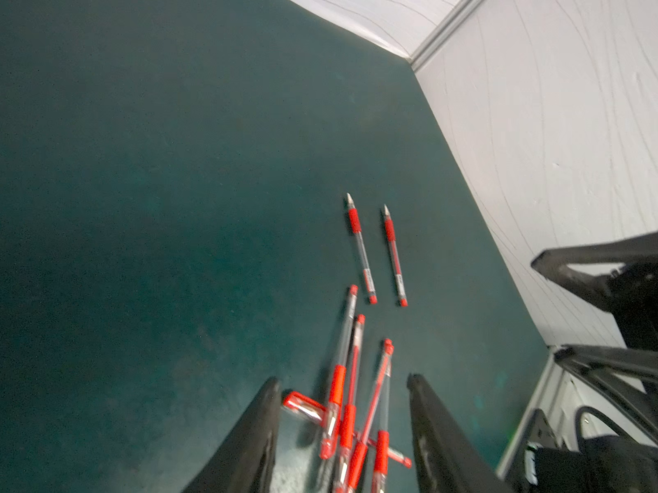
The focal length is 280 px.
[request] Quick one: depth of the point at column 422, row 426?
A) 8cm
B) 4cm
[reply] A
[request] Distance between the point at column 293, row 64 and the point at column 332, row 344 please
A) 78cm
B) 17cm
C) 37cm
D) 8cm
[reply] C
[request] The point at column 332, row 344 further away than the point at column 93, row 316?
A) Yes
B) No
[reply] A
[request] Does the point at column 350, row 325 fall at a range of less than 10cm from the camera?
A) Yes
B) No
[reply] B
